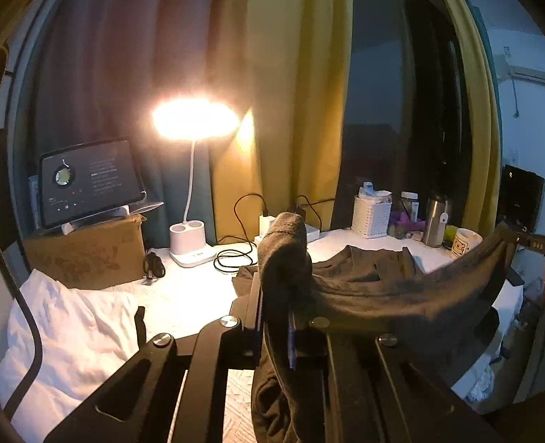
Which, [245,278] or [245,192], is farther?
[245,192]

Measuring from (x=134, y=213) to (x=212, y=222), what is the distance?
21.5 centimetres

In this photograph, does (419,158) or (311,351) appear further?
(419,158)

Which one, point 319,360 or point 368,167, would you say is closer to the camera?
point 319,360

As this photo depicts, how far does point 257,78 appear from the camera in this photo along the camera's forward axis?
40.1 centimetres

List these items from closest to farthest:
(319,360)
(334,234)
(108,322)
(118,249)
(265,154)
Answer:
(319,360) < (108,322) < (118,249) < (265,154) < (334,234)

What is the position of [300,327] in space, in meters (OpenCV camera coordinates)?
(0.010, 0.038, 0.072)

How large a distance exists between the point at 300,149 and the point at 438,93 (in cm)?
99.3

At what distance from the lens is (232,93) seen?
404mm

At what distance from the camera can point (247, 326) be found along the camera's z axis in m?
0.076

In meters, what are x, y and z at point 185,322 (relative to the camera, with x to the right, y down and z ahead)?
(-0.140, 0.161, 0.300)

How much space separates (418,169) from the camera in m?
1.022

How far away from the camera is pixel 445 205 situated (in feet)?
1.586

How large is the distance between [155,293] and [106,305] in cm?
11.1

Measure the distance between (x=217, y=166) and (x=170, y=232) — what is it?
0.617 feet

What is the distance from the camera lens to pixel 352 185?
65.3 cm

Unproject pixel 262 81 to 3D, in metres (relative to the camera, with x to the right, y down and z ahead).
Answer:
(-0.022, -0.313, 0.414)

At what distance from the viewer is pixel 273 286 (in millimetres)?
94

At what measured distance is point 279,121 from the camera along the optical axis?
1.622 ft

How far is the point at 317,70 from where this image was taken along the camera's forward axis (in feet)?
1.489

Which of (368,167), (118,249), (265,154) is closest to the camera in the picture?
(118,249)

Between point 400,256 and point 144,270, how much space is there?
0.595 meters
